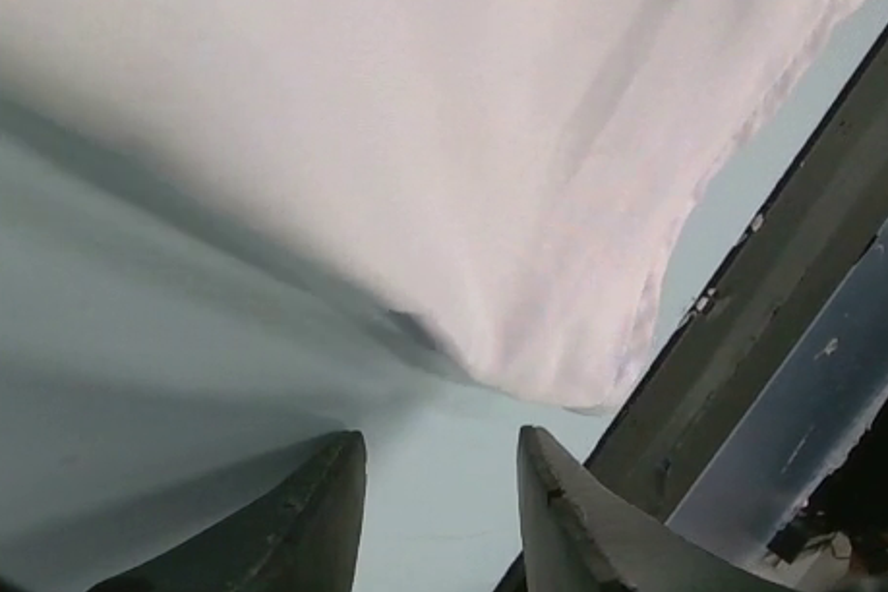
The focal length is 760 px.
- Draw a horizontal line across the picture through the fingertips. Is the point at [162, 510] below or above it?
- Below.
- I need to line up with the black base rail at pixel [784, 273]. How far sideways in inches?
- Right by 5.1 inches.
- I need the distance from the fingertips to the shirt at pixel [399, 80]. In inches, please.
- 2.8 inches.
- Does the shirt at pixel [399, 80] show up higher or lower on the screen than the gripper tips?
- Higher.
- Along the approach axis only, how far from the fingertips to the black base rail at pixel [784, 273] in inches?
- 4.7 inches.
